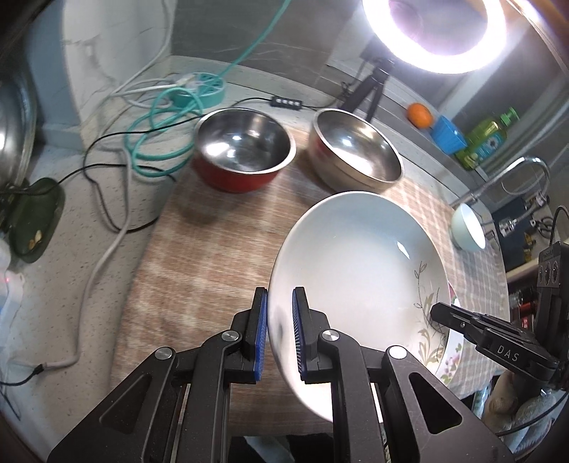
Tell me which of pixel (128, 124) and pixel (322, 414) sits nearer to the lens. Answer: pixel (322, 414)
Depth difference? pixel (202, 256) vs. pixel (318, 404). Answer: 4.5 inches
quick check: pixel (309, 377) or pixel (218, 139) closer to cam? Answer: pixel (309, 377)
From where this photo was taken, how far away is pixel (286, 364)? Answer: 4.0 inches
Could you work out the distance between pixel (202, 256) and pixel (309, 377)? Answer: 6.8 inches
